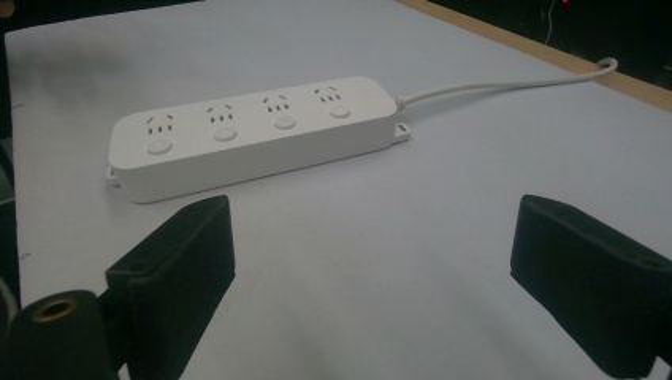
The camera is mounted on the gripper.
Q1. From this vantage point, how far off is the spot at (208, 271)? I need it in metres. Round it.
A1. 0.08 metres

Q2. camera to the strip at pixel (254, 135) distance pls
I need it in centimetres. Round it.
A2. 24 centimetres

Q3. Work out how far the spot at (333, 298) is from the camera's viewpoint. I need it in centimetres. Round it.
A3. 19 centimetres

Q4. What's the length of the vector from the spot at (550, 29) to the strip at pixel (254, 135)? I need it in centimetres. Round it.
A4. 188 centimetres

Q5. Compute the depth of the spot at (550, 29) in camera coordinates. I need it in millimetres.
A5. 1609 millimetres

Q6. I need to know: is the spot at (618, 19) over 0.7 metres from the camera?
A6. Yes

